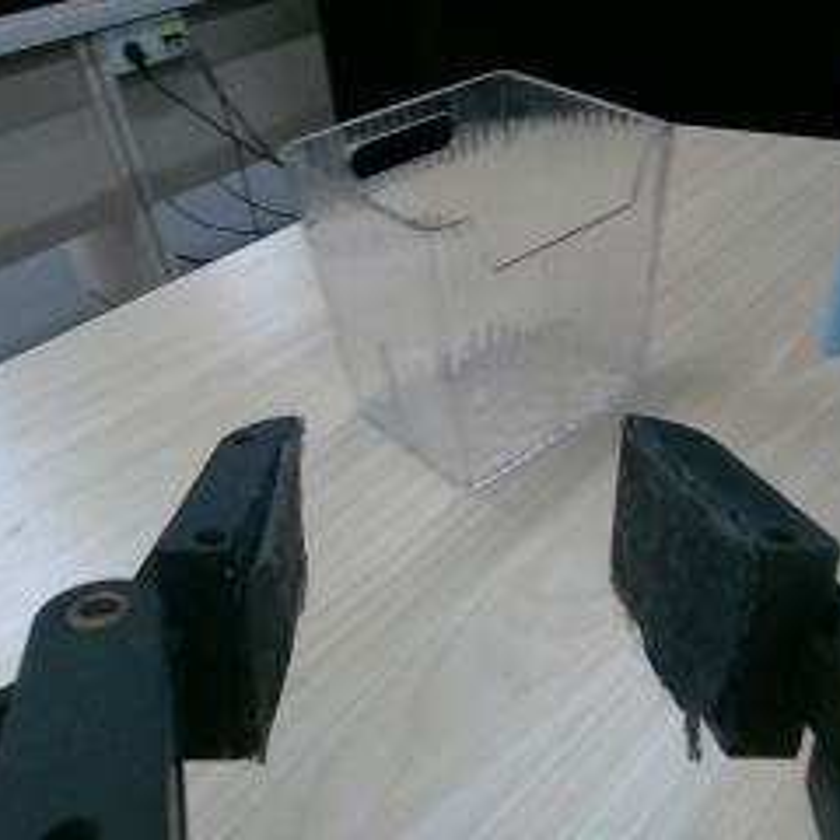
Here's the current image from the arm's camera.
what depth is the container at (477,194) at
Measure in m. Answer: about 0.325m
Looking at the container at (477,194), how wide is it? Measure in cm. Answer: about 12.4cm
